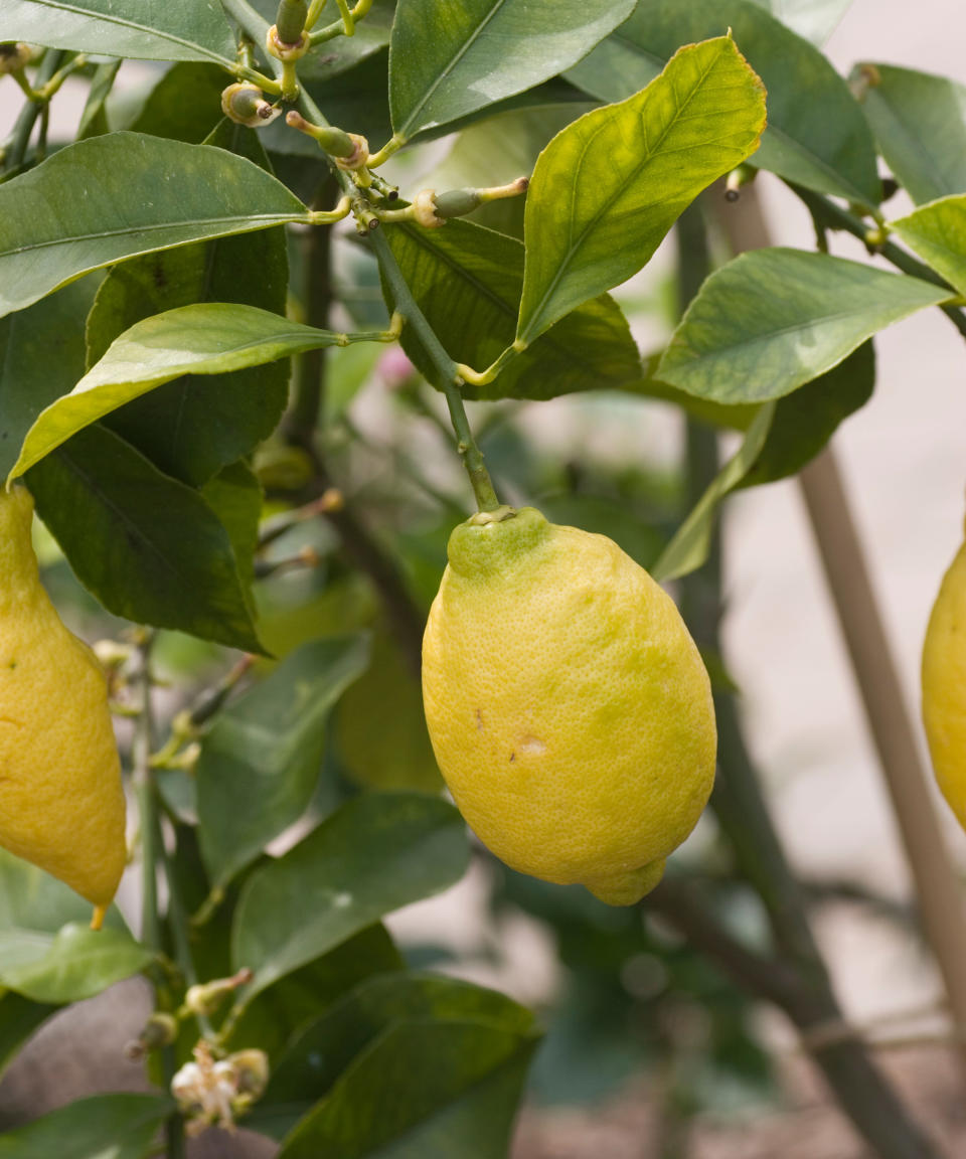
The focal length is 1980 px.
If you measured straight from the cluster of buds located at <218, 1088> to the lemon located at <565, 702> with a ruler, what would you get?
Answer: 201 mm
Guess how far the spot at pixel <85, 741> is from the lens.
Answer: 474 mm
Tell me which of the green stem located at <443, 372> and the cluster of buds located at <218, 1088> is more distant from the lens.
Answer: the cluster of buds
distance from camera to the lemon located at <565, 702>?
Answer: 424 mm
